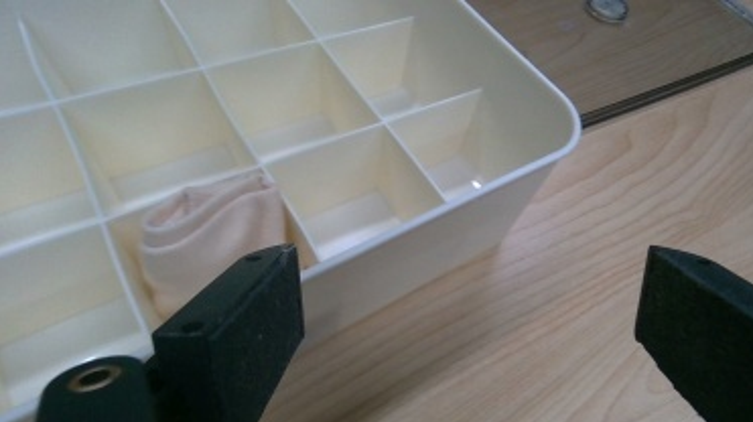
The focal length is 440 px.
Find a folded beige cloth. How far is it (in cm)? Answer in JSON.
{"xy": [212, 230], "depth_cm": 15.2}
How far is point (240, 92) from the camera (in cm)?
21.7
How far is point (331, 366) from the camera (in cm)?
18.9
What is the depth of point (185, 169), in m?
0.222
